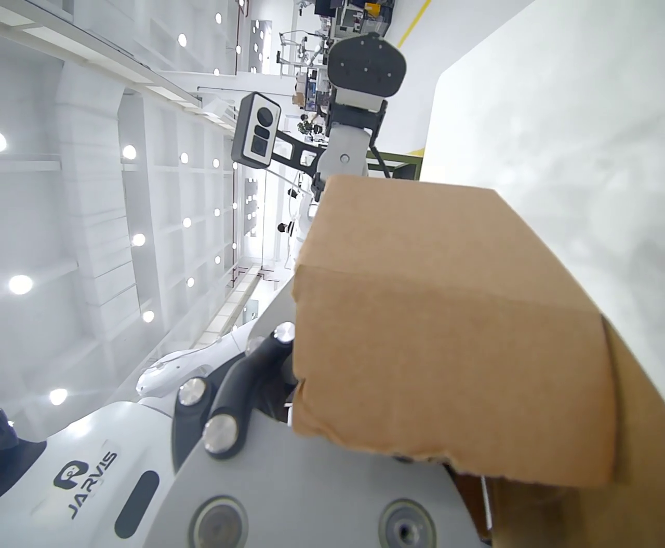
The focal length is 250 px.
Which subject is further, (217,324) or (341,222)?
(217,324)

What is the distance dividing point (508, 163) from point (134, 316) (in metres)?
5.915

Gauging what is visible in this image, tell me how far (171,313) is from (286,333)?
257.08 inches

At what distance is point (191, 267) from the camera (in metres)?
6.126

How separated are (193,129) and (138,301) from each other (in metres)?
4.200

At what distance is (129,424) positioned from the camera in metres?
0.320

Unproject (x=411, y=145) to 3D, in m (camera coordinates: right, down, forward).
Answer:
(0.779, -1.027, 2.092)

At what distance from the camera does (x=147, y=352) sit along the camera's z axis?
16.264 feet

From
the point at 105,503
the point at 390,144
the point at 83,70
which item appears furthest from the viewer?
the point at 83,70

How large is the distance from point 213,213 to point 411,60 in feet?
19.776

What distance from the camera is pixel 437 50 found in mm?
1720

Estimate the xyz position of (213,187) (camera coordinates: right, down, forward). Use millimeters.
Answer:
(-2988, -2101, 6761)

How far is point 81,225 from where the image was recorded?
3705 millimetres

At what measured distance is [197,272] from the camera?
6436mm

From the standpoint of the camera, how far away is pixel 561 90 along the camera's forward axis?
0.243 m

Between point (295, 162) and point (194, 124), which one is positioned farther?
point (194, 124)

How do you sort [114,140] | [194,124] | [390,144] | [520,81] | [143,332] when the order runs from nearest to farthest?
[520,81], [390,144], [114,140], [143,332], [194,124]

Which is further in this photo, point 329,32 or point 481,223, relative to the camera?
point 329,32

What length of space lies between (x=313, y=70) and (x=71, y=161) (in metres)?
4.606

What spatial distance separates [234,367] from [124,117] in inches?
243.13

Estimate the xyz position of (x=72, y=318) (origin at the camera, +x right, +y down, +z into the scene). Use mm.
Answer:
(-3971, 884, 3746)

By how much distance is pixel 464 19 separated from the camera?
4.495 ft

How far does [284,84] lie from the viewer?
5.470m
